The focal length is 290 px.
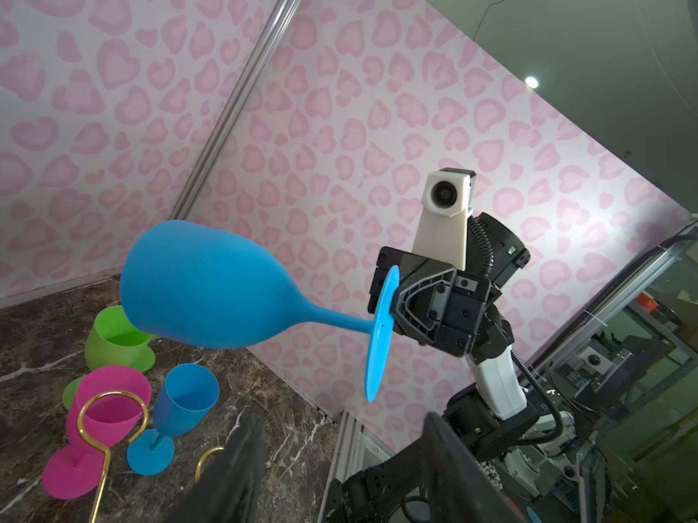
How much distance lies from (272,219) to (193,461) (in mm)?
555

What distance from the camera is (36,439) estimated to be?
42.0 centimetres

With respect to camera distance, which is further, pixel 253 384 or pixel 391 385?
pixel 391 385

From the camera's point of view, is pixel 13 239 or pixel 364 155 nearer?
pixel 13 239

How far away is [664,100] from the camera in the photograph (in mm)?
1899

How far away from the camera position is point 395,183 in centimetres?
77.2

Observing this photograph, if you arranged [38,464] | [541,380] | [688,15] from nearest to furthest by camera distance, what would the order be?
1. [38,464]
2. [541,380]
3. [688,15]

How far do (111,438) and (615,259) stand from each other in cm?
102.6

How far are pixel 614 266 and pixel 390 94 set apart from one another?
0.665 metres

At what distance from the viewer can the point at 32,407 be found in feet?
1.455

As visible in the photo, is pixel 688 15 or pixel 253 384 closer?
pixel 253 384

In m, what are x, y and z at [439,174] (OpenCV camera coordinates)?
(0.076, -0.069, 0.250)

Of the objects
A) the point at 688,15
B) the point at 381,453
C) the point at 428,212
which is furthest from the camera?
the point at 688,15

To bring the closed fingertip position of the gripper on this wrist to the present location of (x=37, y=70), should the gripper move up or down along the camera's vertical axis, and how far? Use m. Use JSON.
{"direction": "up", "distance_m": 0.299}

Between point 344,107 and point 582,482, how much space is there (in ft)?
3.183

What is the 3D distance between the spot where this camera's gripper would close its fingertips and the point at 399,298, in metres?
0.120

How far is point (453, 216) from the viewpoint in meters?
0.256

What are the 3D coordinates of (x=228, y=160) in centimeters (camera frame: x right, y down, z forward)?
(-33.9, -26.5, 81.3)

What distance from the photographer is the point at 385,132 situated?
0.749 metres

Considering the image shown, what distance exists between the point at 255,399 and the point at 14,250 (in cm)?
54.8

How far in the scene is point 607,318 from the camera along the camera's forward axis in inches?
28.08

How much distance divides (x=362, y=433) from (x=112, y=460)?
24.60 inches

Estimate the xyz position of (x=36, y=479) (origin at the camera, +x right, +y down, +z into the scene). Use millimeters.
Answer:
(-434, 283, 392)

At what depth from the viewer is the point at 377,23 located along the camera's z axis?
2.284 feet

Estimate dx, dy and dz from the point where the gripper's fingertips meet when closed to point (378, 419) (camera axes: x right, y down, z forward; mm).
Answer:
(94, 405, 815)

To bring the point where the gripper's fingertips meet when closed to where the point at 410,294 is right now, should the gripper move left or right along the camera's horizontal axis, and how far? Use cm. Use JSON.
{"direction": "right", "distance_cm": 4.8}

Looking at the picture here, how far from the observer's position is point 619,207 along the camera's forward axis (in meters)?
0.697
